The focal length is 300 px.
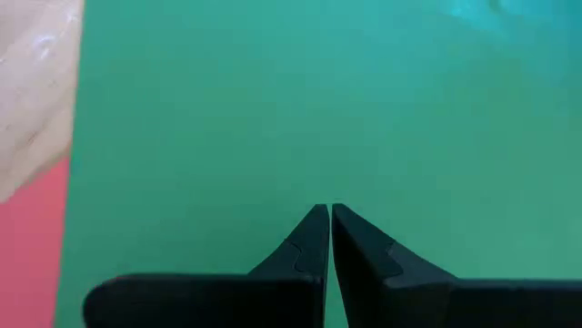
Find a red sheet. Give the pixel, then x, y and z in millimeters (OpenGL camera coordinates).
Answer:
[32, 246], at (-93, -28, -104)

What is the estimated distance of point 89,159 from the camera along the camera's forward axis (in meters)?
0.117

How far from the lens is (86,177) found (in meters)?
0.116

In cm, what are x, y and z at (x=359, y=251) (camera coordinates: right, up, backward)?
(1.5, -2.0, -6.8)

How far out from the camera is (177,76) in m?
0.135

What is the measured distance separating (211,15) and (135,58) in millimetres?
42

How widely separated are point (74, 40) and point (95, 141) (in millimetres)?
48

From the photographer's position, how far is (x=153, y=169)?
0.123m

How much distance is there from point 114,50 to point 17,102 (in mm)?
42

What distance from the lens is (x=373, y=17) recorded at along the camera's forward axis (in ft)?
0.547

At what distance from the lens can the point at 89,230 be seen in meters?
0.111

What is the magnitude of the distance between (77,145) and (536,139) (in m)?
0.239

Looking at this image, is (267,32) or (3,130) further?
(267,32)

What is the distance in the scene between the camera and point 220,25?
145 mm

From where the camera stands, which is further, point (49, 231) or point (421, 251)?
point (421, 251)

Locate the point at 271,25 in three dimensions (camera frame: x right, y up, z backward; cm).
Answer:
(-1.1, 7.3, -15.1)

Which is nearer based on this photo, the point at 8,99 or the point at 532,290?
the point at 532,290

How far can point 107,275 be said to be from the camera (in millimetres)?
109
